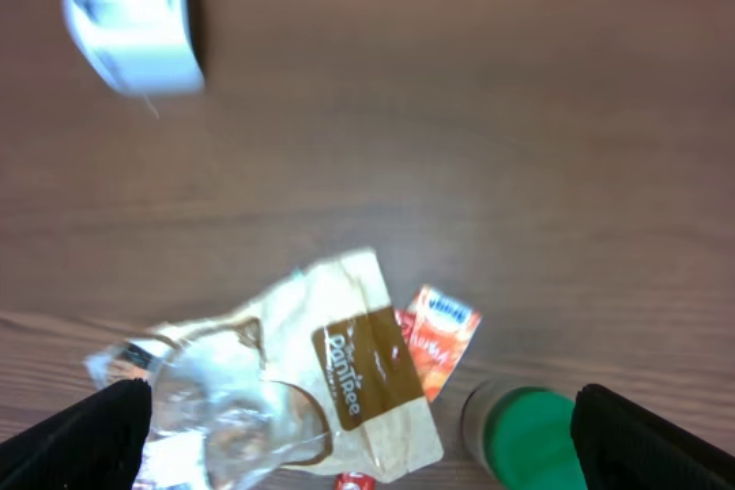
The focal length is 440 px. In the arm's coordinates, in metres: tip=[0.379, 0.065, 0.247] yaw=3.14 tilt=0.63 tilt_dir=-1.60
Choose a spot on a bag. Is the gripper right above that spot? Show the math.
Bag: at (327, 368)
Spot straight below the gripper: (358, 355)
Offset right in the picture ≈ -0.020 m
Offset up in the picture ≈ -0.008 m
Picture right, in the arm's axes = (cos(yaw), sin(yaw)) = (cos(3.14), sin(3.14)) = (-1.000, 0.002)
Picture up, in the arm's axes = (-sin(yaw), cos(yaw)) = (-0.002, -1.000)
Move = offset right × picture right + offset up × picture up = -0.020 × (-1.000, 0.002) + (-0.008) × (-0.002, -1.000) = (0.020, 0.008) m
New position = tip + move = (0.379, 0.065) + (0.020, 0.008) = (0.399, 0.073) m
Distance to move = √(0.020² + 0.008²) = 0.022 m
Lined up (within 0.02 m)? 0.022 ≥ 0.02, so no
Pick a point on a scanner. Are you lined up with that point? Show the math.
Scanner: at (136, 40)
Spot straight below the gripper: (358, 355)
Offset right in the picture ≈ -0.177 m
Offset up in the picture ≈ 0.241 m
Picture right, in the arm's axes = (cos(yaw), sin(yaw)) = (cos(3.14), sin(3.14)) = (-1.000, 0.002)
Picture up, in the arm's axes = (-sin(yaw), cos(yaw)) = (-0.002, -1.000)
Move = offset right × picture right + offset up × picture up = -0.177 × (-1.000, 0.002) + 0.241 × (-0.002, -1.000) = (0.177, -0.241) m
New position = tip + move = (0.379, 0.065) + (0.177, -0.241) = (0.556, -0.176) m
Distance to move = √(0.177² + (-0.241)²) = 0.299 m
Lined up (within 0.02 m)? 0.299 ≥ 0.02, so no
